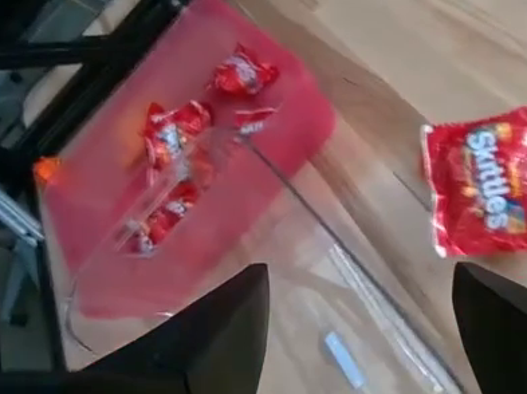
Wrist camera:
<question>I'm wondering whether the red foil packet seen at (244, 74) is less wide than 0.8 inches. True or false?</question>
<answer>false</answer>
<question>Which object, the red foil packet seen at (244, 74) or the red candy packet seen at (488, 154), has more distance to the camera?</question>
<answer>red foil packet</answer>
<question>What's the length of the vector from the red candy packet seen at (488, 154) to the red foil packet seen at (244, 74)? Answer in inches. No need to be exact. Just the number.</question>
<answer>10</answer>
